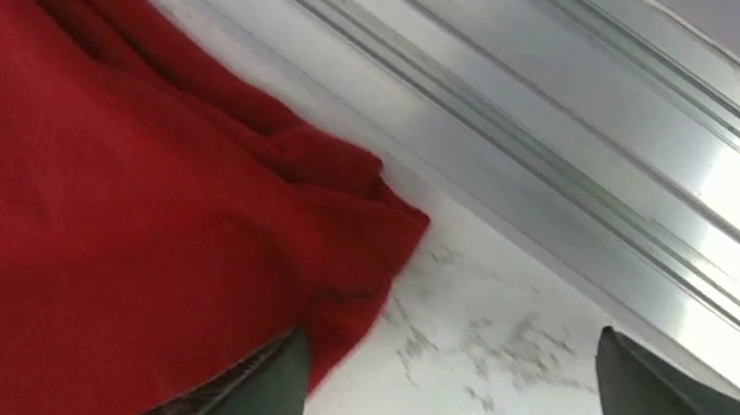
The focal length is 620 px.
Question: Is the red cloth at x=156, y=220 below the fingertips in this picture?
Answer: Nope.

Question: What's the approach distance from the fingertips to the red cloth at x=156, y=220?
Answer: Something like 3.5cm.

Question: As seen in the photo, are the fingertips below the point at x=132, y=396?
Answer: Nope.

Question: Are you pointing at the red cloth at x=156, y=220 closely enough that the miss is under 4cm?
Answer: Nope.

